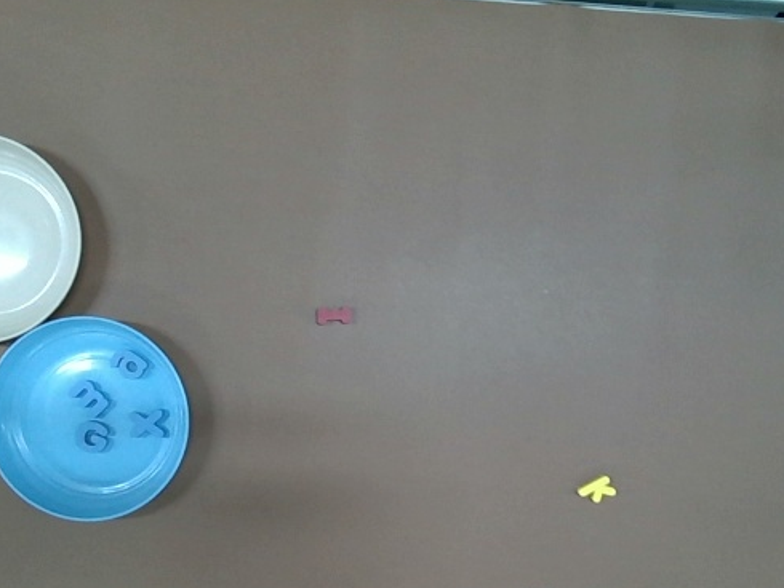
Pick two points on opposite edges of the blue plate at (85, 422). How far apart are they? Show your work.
Physical span ≈ 19.6 cm
Edges: (85, 317), (85, 520)
Span in the image = 520 − 317 = 203 px
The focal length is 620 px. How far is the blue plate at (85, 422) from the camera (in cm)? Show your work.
Depth = focal length × physical span ÷ span in the image = 620 × 19.6 ÷ 203 = 59.9 cm
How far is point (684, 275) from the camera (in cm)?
61.2
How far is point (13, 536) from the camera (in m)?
0.62
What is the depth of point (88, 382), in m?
0.60
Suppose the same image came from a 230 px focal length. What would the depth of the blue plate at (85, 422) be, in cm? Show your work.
Depth = focal length × physical span ÷ span in the image = 230 × 19.6 ÷ 203 = 22.2 cm
